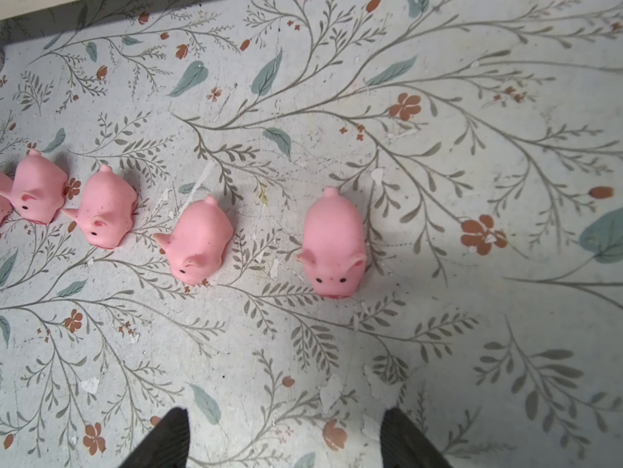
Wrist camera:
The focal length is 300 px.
Figure out the distance from the fingertips to the placed pig at pixel x=36, y=194. In inches, please. Answer in a sentence.
Measured from the fingertips, the placed pig at pixel x=36, y=194 is 9.1 inches away.
Checking alignment with the pink pig at pixel x=332, y=255: does the arm go left or right? Answer in a sentence.
In the photo, the pink pig at pixel x=332, y=255 is found to the right of the gripper.
In the approach direction, what's the distance between the fingertips and the pink pig at pixel x=332, y=255, in inches? Answer in a sentence.
Projected onto the approach axis, the distance from the fingertips to the pink pig at pixel x=332, y=255 comes to 2.4 inches.
